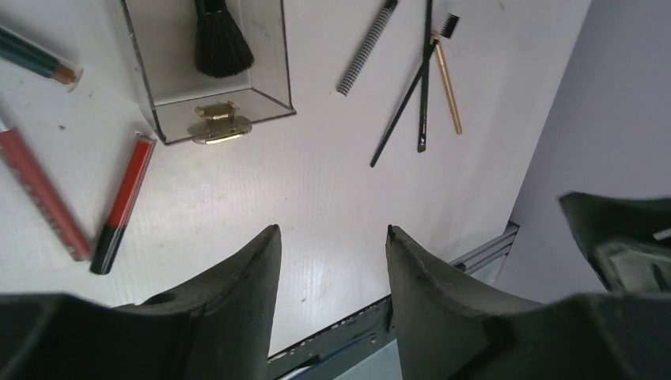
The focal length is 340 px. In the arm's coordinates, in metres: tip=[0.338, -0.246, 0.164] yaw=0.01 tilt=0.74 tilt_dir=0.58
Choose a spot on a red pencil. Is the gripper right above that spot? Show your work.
Red pencil: pixel (21, 162)
Spot straight below the gripper: (209, 137)
Gap right in the image: about -0.107 m
Gap up in the image: about 0.012 m (as if seen from straight overhead; perspective puts the point's pixel below the landing spot)
Image right, in the arm's axes = (cos(yaw), sin(yaw)) = (cos(0.01), sin(0.01)) = (1.000, 0.010)
Image up, in the arm's axes = (-sin(yaw), cos(yaw)) = (-0.010, 1.000)
Move = gap right * image right + gap up * image up = -0.107 * (1.000, 0.010) + 0.012 * (-0.010, 1.000) = (-0.107, 0.011) m
Target = tip + move = (0.338, -0.246) + (-0.107, 0.011) = (0.231, -0.235) m
Distance to move = sqrt((-0.107)^2 + 0.011^2) = 0.108 m
Lined up (within 0.02 m)? 0.108 >= 0.02, so no
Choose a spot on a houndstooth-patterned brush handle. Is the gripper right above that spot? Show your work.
Houndstooth-patterned brush handle: pixel (355, 69)
Spot straight below the gripper: (209, 137)
Gap right in the image: about 0.136 m
Gap up in the image: about 0.036 m
Image right, in the arm's axes = (cos(yaw), sin(yaw)) = (cos(0.01), sin(0.01)) = (1.000, 0.010)
Image up, in the arm's axes = (-sin(yaw), cos(yaw)) = (-0.010, 1.000)
Move = gap right * image right + gap up * image up = 0.136 * (1.000, 0.010) + 0.036 * (-0.010, 1.000) = (0.136, 0.037) m
Target = tip + move = (0.338, -0.246) + (0.136, 0.037) = (0.474, -0.209) m
Distance to move = sqrt(0.136^2 + 0.037^2) = 0.141 m
Lined up (within 0.02 m)? 0.141 >= 0.02, so no
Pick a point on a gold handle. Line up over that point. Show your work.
Gold handle: pixel (439, 47)
Spot straight below the gripper: (209, 137)
Gap right in the image: about 0.252 m
Gap up in the image: about 0.046 m
Image right, in the arm's axes = (cos(yaw), sin(yaw)) = (cos(0.01), sin(0.01)) = (1.000, 0.010)
Image up, in the arm's axes = (-sin(yaw), cos(yaw)) = (-0.010, 1.000)
Move = gap right * image right + gap up * image up = 0.252 * (1.000, 0.010) + 0.046 * (-0.010, 1.000) = (0.252, 0.049) m
Target = tip + move = (0.338, -0.246) + (0.252, 0.049) = (0.590, -0.197) m
Distance to move = sqrt(0.252^2 + 0.049^2) = 0.257 m
Lined up to begin with (within 0.02 m)? 0.257 >= 0.02, so no
